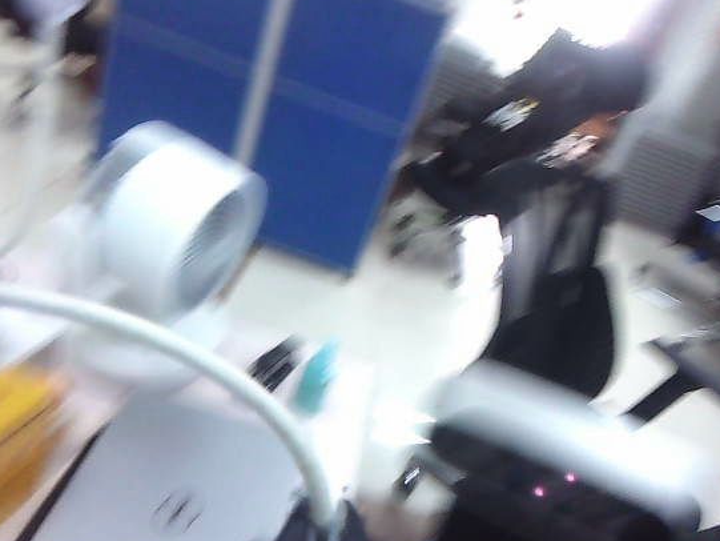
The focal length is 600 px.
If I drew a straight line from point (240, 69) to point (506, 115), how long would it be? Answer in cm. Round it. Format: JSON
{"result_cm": 113}
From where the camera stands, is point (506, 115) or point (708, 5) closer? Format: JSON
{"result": "point (506, 115)"}
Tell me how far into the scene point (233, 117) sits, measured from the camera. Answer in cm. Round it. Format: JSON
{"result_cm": 246}
